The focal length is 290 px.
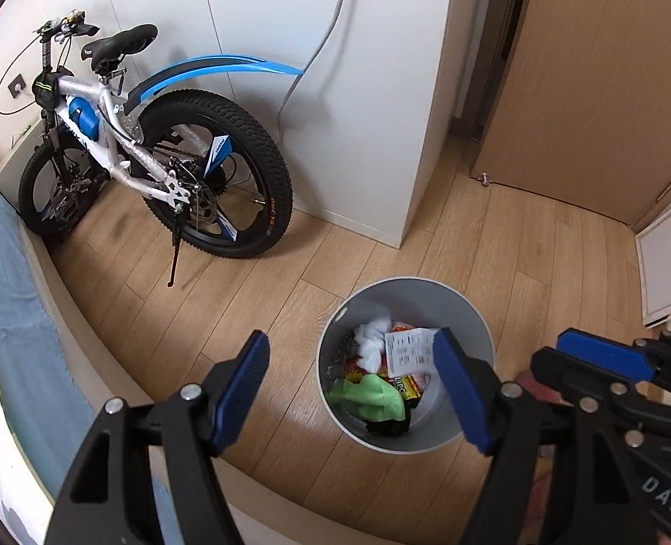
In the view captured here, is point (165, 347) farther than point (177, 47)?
Yes

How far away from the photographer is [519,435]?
0.054m

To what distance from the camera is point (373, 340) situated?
21.23 inches

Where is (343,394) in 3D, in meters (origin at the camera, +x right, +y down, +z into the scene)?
(0.012, 0.208, 0.460)

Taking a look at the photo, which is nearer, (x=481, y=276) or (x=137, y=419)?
(x=137, y=419)

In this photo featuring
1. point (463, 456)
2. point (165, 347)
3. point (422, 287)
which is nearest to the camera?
point (422, 287)

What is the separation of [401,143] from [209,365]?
610 millimetres

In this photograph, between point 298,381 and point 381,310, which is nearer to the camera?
point 381,310

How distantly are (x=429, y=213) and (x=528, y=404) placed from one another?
737 mm

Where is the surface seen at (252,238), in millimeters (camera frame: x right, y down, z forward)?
(-190, -77, 633)

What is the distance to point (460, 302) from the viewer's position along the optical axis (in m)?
0.354

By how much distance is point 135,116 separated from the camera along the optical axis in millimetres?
415

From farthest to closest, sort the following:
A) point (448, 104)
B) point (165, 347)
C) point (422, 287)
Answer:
point (165, 347)
point (448, 104)
point (422, 287)

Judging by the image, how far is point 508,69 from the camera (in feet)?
1.473

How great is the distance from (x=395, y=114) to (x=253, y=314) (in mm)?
516

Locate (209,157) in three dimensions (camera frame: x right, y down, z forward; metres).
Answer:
(-0.250, -0.223, 0.497)

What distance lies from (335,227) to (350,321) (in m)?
0.345

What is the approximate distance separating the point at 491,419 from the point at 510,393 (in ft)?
0.035

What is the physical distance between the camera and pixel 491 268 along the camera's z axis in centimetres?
66.2

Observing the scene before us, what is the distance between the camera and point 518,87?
1.542 feet

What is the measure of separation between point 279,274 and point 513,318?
584 mm

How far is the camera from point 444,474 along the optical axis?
464mm

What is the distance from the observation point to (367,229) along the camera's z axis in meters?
0.693
